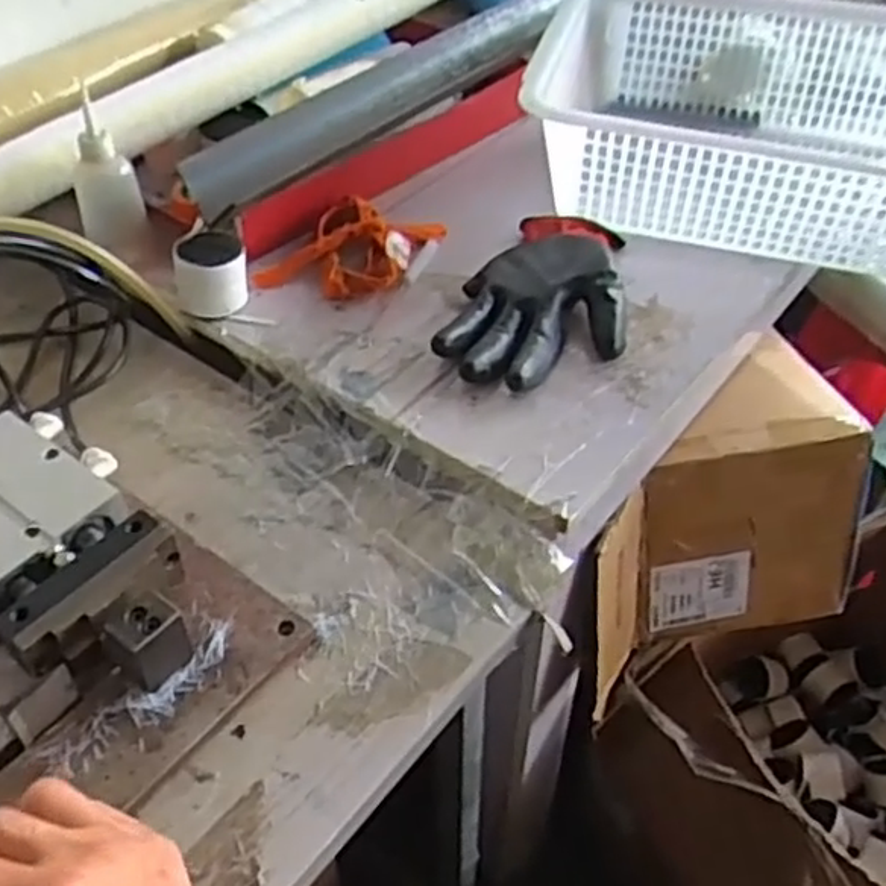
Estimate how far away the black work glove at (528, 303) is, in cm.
68.7
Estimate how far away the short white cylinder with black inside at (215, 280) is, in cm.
67.9
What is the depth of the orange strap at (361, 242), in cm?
72.5
